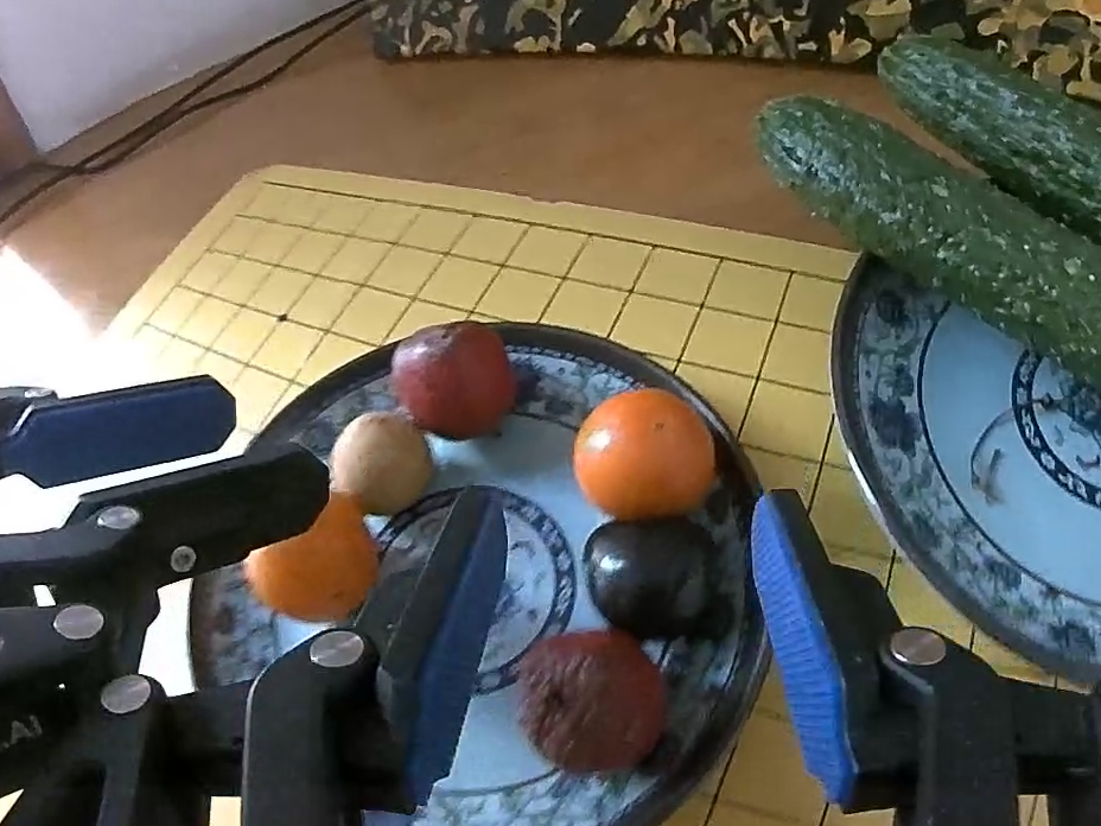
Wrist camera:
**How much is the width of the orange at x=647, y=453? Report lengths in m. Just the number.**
0.030

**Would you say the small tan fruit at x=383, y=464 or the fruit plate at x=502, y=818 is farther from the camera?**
small tan fruit

